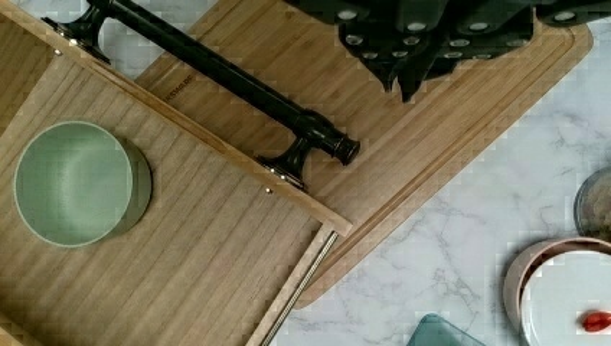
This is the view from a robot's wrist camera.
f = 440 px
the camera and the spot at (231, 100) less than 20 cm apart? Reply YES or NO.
NO
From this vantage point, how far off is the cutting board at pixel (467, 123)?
44.4 cm
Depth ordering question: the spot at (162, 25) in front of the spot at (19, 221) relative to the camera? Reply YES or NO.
YES
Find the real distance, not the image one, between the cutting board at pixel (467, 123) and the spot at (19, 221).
46.8 cm
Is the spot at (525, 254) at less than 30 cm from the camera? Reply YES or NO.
NO
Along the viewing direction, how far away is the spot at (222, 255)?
43.5 cm
